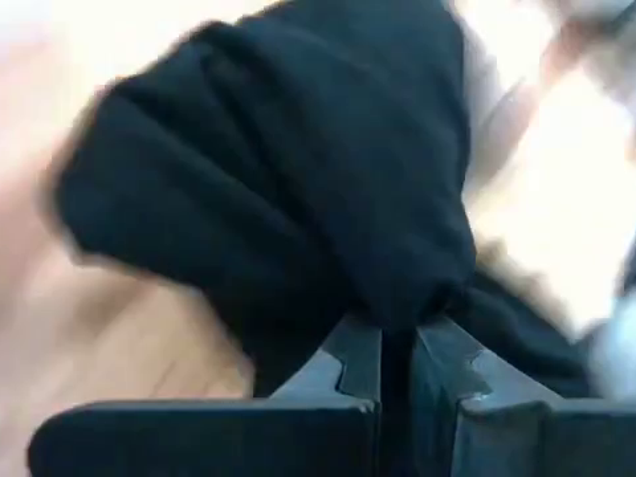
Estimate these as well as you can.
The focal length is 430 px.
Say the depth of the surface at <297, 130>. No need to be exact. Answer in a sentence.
I'd say 0.10 metres.
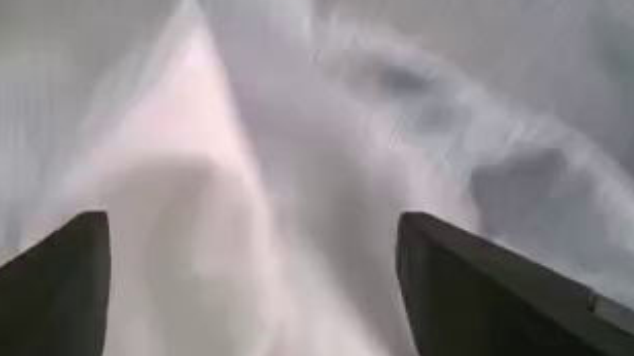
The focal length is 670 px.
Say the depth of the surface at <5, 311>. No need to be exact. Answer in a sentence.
I'd say 0.07 metres.
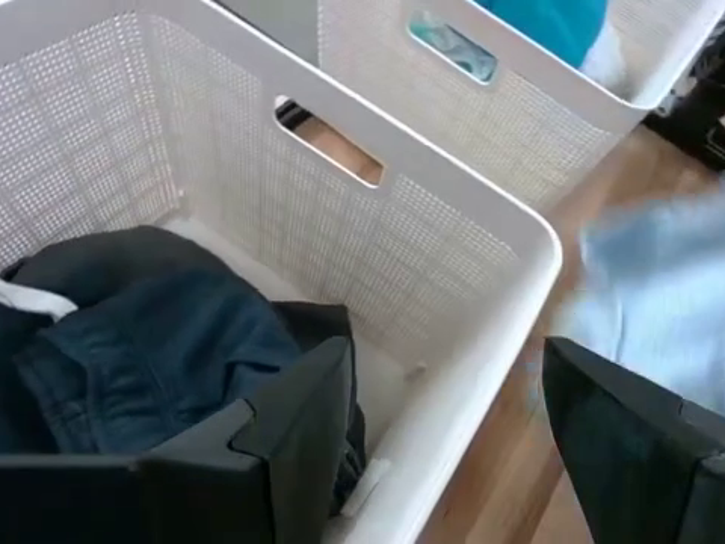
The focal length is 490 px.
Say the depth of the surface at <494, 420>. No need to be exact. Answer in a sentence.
I'd say 0.42 metres.
